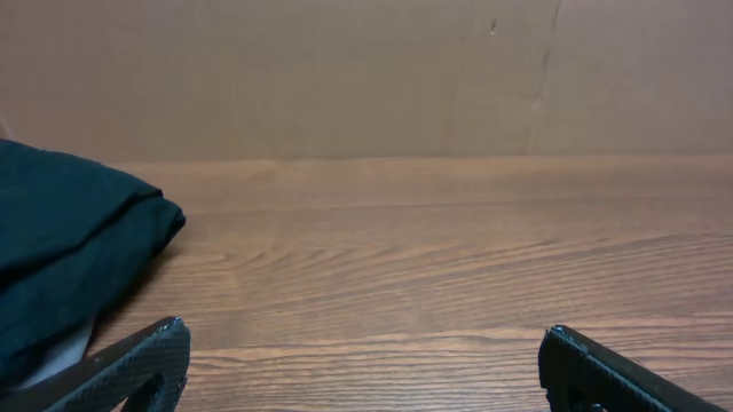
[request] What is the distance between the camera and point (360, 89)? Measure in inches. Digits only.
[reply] 22.5
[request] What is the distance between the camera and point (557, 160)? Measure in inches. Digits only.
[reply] 25.1
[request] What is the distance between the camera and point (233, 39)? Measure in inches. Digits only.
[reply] 20.3
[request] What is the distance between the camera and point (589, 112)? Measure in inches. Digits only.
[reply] 25.1
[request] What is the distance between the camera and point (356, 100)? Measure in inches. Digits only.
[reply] 22.8
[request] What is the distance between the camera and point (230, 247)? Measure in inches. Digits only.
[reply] 15.7
